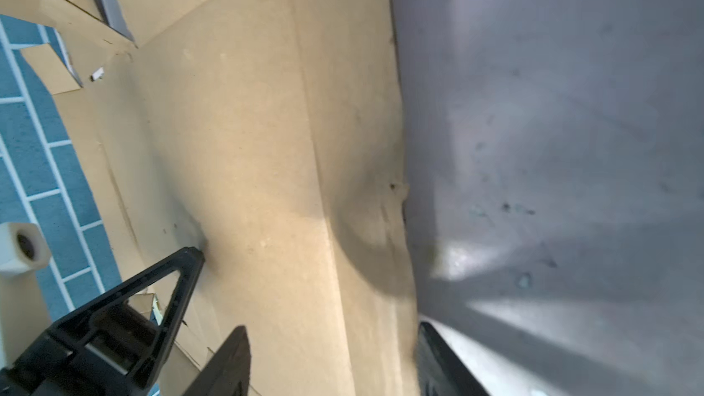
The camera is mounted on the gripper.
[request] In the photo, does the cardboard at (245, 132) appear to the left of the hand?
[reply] yes
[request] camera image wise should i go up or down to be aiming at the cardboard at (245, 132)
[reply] up
